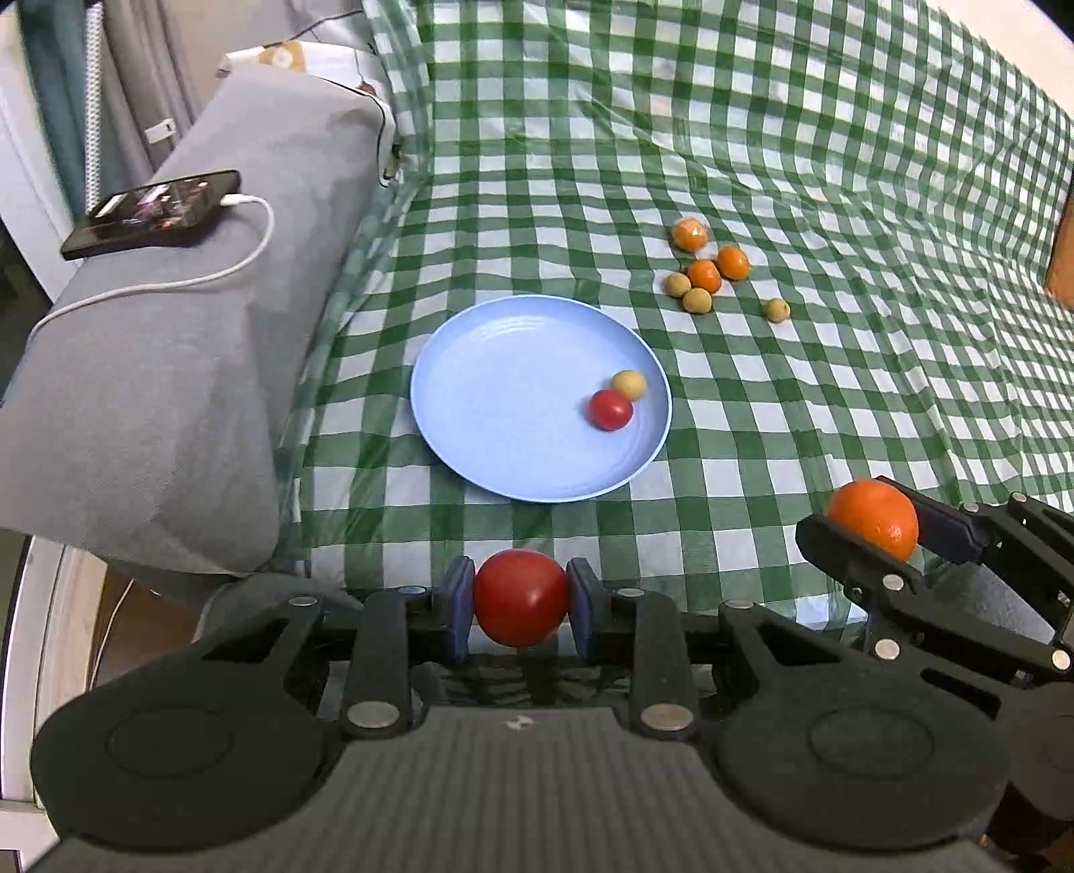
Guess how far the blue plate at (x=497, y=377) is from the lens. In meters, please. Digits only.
0.393
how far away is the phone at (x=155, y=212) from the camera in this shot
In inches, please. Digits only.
9.9
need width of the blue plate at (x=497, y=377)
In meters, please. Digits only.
0.198
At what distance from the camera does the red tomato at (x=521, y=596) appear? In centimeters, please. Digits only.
12.8
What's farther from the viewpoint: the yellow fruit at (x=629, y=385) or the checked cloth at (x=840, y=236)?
checked cloth
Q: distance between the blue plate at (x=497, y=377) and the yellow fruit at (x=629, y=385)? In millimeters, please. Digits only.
104
